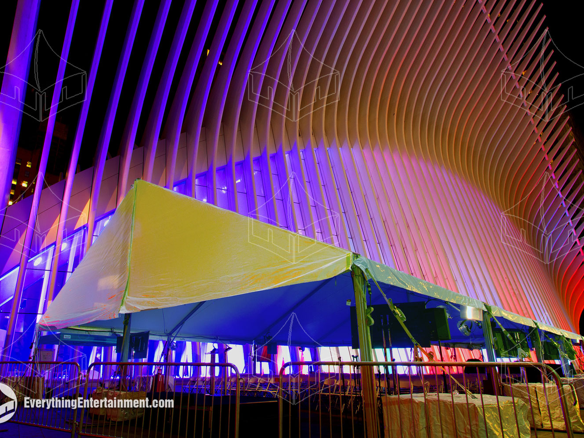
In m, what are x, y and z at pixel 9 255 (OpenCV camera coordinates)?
(-8.45, 1.08, 11.82)

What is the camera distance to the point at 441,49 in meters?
20.4

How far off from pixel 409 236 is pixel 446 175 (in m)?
7.71

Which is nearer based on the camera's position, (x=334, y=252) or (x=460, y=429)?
(x=460, y=429)

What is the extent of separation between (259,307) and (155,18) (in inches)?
380

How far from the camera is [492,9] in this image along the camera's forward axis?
22.4 meters

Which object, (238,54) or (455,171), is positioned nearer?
(238,54)

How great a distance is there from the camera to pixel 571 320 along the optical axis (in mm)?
35070

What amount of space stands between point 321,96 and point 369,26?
358 centimetres

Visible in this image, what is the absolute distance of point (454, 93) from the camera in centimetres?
2237

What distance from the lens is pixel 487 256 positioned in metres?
23.8

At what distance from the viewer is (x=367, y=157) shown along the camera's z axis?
816 inches

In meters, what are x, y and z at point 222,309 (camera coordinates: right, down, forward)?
(-1.45, 1.89, 8.22)

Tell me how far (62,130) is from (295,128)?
193ft

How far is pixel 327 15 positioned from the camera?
15.4m

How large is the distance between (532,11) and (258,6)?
1179 inches

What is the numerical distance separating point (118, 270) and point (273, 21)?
12.4 metres

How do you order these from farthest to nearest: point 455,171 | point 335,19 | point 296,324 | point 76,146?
1. point 455,171
2. point 335,19
3. point 76,146
4. point 296,324

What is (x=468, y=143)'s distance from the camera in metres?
26.7

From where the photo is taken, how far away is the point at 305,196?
676 inches

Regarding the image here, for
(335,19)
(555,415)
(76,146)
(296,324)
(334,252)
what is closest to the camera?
(334,252)

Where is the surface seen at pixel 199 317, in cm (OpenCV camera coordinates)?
(-202, 215, 860)

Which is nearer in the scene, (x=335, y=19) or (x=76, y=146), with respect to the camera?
(x=76, y=146)
